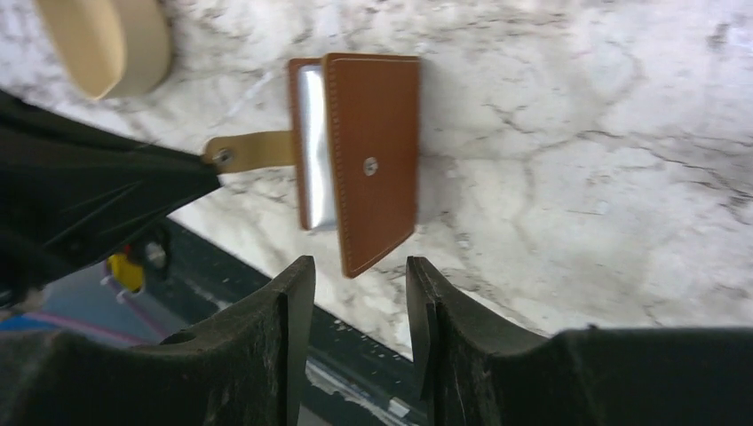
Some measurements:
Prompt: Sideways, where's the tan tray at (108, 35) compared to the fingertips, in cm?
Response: That's 23.4 cm to the left.

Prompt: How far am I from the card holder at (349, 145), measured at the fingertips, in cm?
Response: Looks like 6.1 cm.

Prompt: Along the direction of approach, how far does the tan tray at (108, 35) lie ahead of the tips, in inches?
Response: 10.5 in from the fingertips.

